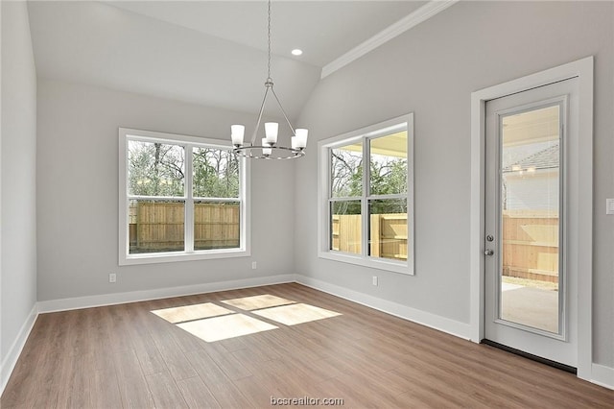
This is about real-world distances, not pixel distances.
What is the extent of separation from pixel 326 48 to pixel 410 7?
1306 mm

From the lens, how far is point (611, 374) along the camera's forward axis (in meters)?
2.46

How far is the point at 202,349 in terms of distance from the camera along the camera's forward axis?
318 centimetres

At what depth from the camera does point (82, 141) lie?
455cm

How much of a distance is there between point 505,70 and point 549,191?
1152 millimetres

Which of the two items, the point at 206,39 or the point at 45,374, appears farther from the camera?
the point at 206,39

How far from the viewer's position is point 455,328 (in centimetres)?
354

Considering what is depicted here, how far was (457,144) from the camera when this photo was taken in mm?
3570

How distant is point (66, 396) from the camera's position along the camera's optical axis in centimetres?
238

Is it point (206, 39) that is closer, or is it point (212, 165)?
point (206, 39)

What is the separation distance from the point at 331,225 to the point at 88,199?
342 cm

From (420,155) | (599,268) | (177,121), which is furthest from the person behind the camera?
(177,121)

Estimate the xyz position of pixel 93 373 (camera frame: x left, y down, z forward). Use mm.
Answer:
(1650, 1309, 2703)

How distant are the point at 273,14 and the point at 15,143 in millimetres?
2846

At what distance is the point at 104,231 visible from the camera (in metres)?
4.68

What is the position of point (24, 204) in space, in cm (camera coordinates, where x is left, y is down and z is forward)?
(281, 0, 348)

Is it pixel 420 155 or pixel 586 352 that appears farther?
pixel 420 155

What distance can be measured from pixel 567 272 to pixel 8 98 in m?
4.60

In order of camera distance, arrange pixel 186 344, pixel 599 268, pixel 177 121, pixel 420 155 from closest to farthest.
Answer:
pixel 599 268, pixel 186 344, pixel 420 155, pixel 177 121

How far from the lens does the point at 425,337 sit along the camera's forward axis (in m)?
3.49

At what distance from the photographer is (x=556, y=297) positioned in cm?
284

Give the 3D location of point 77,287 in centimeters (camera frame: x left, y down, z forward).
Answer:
(295, 107, 449)

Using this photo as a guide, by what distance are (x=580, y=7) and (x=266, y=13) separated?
293 centimetres
